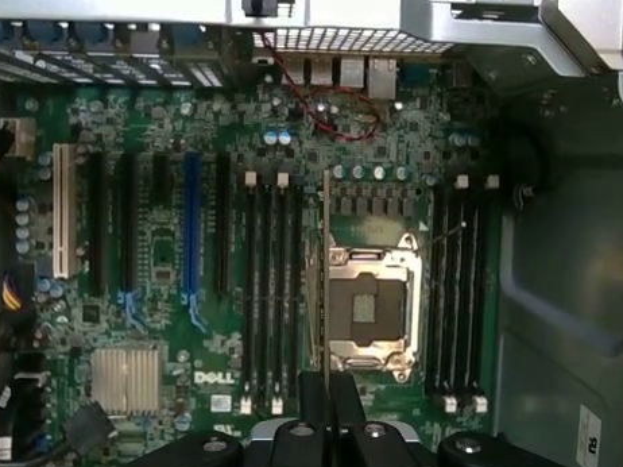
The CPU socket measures 63 mm across.
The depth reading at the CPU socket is 357 mm.
